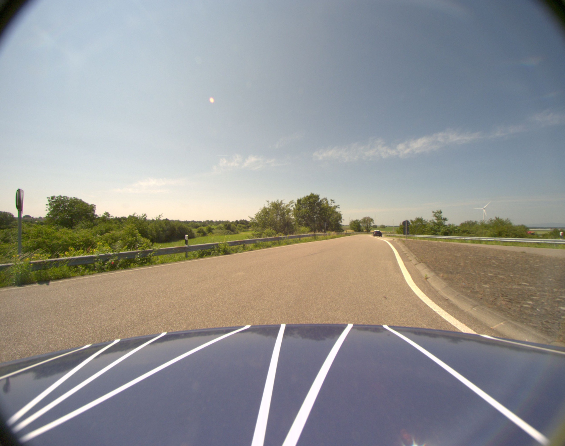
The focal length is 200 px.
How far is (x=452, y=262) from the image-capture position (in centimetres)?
736

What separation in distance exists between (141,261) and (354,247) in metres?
12.4

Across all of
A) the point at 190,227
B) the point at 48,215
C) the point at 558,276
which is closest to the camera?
the point at 558,276

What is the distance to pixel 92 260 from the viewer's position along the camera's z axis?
6.77m

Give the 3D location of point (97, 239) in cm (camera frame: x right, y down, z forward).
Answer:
(-1019, 79, 1090)

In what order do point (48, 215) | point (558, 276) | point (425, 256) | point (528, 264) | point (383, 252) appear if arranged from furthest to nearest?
1. point (48, 215)
2. point (383, 252)
3. point (425, 256)
4. point (528, 264)
5. point (558, 276)

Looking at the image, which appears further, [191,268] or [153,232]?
[153,232]

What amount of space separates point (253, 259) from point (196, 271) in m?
2.98

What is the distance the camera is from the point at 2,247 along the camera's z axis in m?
8.64

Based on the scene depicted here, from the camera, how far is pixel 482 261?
7.50 metres

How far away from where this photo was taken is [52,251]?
32.7ft

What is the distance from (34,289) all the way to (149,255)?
10.1 ft

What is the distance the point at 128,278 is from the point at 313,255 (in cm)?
760

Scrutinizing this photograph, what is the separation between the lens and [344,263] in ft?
26.7

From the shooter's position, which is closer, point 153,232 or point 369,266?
point 369,266

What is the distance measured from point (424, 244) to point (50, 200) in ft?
270

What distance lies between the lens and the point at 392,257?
31.0 feet

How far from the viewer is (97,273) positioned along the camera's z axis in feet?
22.1

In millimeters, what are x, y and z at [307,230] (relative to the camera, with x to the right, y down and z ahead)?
(3541, 721, 29915)

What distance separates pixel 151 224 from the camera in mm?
65206

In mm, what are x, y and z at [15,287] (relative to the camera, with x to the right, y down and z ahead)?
(-7198, 1657, 5319)

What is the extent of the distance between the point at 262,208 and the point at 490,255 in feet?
74.7

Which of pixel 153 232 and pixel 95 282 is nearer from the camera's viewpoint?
pixel 95 282
